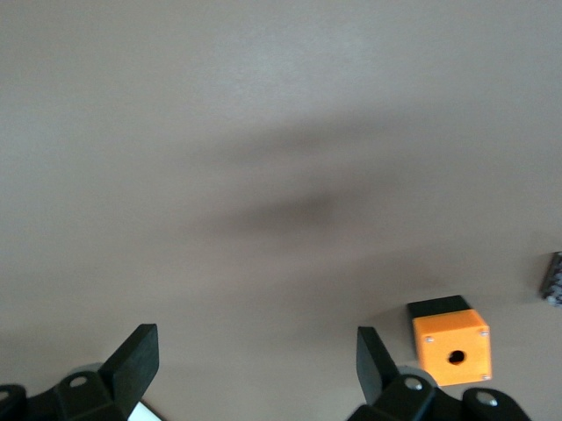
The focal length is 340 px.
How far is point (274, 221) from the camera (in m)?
0.412
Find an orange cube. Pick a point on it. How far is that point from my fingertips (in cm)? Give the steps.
Where the fingertips would meet: at (260, 335), depth ≈ 16.4 cm
Orange cube: at (450, 345), depth ≈ 38.3 cm
Ahead = object depth − fingertip depth = 38.3 − 16.4 = 21.9 cm
Right of the fingertips ≈ 20.0 cm
Down from the fingertips ≈ 9.2 cm
Distance = √(ahead² + right² + down²) = √(21.9² + 20.0² + 9.2²) = 31.1 cm
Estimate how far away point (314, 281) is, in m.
0.435
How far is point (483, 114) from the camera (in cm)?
35.9
